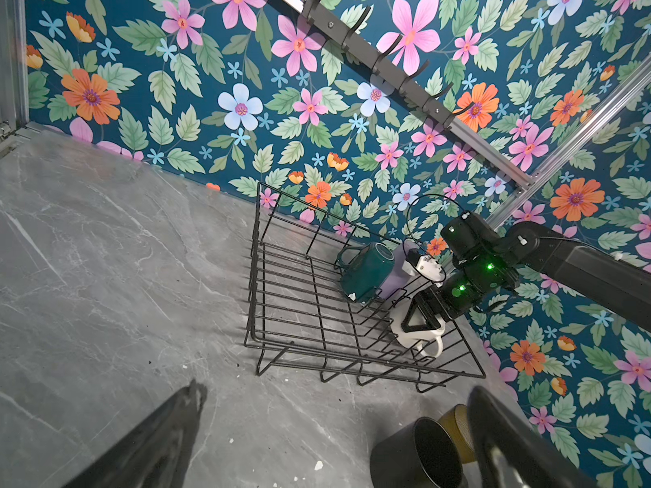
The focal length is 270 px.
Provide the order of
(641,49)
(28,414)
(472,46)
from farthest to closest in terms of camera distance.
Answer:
(641,49), (472,46), (28,414)

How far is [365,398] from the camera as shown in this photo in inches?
18.33

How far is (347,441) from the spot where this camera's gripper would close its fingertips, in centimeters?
37.8

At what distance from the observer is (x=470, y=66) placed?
0.610 meters

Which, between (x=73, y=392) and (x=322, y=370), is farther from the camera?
(x=322, y=370)

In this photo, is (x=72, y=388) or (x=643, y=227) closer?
(x=72, y=388)

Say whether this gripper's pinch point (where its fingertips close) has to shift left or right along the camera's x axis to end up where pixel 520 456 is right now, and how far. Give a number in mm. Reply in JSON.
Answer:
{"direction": "right", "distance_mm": 46}

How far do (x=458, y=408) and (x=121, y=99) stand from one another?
812 mm

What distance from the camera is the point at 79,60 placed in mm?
497

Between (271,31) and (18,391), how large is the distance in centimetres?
59.7

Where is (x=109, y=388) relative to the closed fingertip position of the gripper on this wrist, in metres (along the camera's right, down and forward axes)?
(-0.240, 0.098, 0.213)

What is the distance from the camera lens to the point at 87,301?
0.355 metres

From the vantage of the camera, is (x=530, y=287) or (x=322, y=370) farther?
(x=530, y=287)

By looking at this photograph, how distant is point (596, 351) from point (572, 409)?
0.146 meters

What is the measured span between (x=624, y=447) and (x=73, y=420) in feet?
3.223

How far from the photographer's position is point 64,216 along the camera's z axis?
0.417 m

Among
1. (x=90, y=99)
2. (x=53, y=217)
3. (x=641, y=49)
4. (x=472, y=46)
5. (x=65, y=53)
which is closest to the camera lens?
(x=53, y=217)

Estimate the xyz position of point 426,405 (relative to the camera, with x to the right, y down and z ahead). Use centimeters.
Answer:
(20.1, 29.9, 52.8)

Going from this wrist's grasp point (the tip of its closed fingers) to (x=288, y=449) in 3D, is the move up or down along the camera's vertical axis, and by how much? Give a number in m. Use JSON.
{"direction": "down", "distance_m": 0.198}

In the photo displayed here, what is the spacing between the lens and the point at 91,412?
0.285 m

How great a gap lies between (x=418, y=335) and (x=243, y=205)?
0.474 metres

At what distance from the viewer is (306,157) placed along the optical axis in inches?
26.97

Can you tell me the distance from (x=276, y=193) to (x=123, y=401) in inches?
20.39

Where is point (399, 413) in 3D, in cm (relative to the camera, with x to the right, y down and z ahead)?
(13.3, 28.5, 48.0)

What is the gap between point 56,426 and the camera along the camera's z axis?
0.267 meters

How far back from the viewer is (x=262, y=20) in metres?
0.506

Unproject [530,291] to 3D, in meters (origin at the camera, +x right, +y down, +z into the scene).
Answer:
(0.614, 0.134, 0.791)
